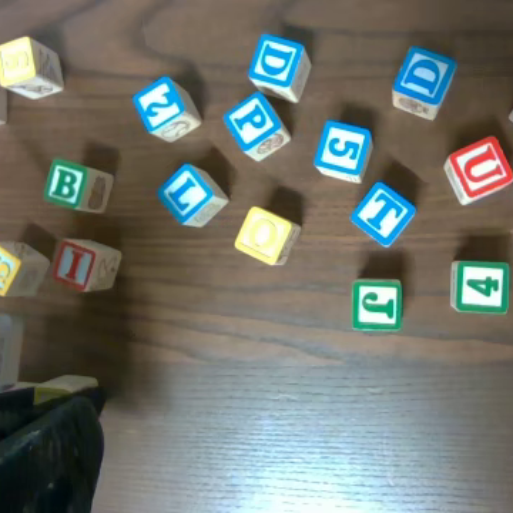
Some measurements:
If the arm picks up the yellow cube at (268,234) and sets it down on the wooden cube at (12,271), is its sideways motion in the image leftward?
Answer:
yes
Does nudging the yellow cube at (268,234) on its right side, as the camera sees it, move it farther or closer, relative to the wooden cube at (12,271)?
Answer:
closer
